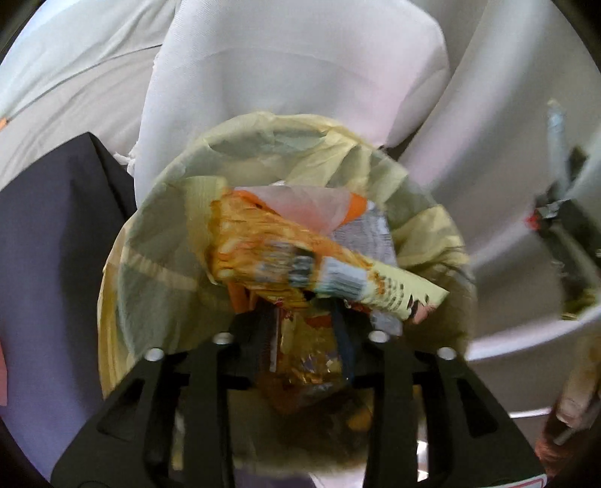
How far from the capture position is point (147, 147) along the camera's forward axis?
0.147 meters

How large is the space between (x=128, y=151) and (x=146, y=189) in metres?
0.075

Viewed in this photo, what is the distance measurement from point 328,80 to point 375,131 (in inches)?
4.14

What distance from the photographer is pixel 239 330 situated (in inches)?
3.26

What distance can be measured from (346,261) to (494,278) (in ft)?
1.138

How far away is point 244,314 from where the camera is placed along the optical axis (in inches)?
3.68

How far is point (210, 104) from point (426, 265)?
0.681ft

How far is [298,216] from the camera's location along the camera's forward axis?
122 millimetres

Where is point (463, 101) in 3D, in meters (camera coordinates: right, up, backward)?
(0.203, 0.169, -0.189)

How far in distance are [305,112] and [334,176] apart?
103mm

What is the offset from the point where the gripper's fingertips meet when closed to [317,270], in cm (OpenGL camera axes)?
(0.7, 2.4, 4.7)

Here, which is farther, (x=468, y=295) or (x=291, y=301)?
(x=468, y=295)

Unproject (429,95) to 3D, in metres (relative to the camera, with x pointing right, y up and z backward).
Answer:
(0.181, 0.200, -0.233)

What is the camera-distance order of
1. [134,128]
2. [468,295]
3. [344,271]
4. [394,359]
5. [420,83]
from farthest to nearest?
[420,83], [134,128], [468,295], [344,271], [394,359]

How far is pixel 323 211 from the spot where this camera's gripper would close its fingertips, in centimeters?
5.3

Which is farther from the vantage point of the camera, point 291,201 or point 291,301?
point 291,201

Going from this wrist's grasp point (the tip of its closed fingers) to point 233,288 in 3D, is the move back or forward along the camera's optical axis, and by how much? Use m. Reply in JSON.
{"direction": "back", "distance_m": 0.025}

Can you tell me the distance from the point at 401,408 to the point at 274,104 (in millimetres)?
241

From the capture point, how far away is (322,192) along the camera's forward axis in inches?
5.48

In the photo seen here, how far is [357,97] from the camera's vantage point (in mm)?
222

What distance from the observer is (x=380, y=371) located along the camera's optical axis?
61 mm

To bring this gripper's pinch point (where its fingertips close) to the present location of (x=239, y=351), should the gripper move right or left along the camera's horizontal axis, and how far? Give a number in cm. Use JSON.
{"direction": "left", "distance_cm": 2.0}

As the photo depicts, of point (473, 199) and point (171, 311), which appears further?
point (473, 199)

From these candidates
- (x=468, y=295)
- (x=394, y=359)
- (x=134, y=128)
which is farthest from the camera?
(x=134, y=128)

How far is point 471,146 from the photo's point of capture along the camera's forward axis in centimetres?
22.8

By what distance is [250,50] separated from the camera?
135 millimetres

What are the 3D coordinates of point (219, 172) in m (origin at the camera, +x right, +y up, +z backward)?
(-0.052, 0.045, -0.142)
